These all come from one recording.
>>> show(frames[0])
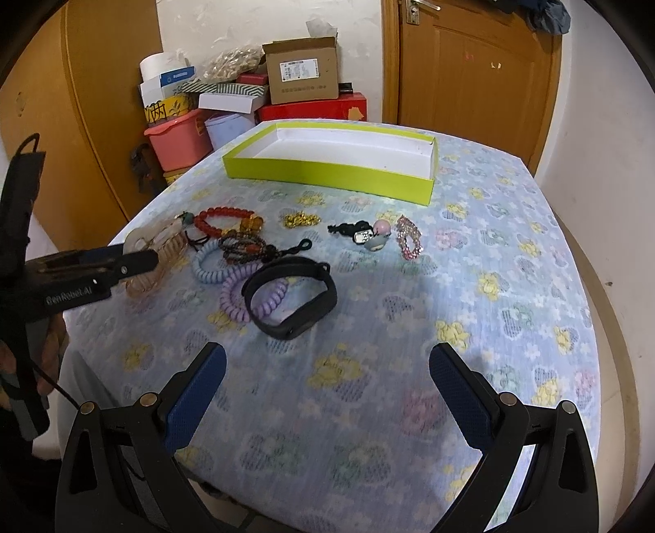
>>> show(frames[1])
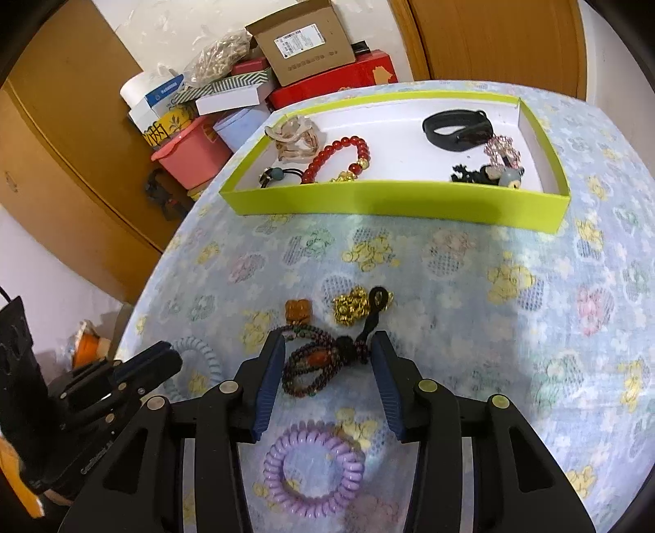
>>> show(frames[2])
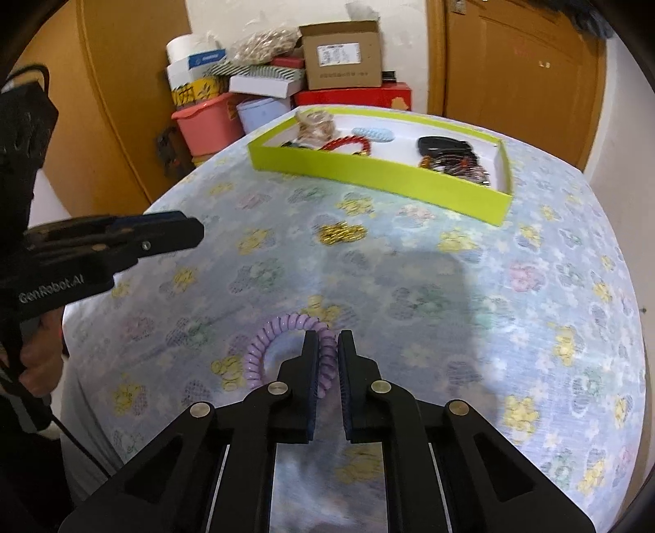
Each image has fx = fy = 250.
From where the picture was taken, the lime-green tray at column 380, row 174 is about 8.0 inches away.
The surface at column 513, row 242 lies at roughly 6.5 inches from the camera.
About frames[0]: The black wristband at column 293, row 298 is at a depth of 7.4 inches.
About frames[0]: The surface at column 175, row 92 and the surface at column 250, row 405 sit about 41.4 inches from each other.
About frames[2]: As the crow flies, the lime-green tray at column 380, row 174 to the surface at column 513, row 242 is 5.1 inches.
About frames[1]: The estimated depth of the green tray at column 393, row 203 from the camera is 6.0 inches.
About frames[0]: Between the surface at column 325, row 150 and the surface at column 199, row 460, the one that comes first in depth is the surface at column 199, row 460.
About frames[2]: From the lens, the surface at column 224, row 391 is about 4.8 inches away.
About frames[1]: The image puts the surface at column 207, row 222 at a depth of 10.3 inches.
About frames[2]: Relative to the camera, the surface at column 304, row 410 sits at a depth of 2.6 inches.
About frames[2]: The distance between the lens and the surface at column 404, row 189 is 8.0 inches.
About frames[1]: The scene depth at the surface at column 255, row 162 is 9.8 inches.
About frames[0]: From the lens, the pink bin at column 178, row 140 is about 27.9 inches away.
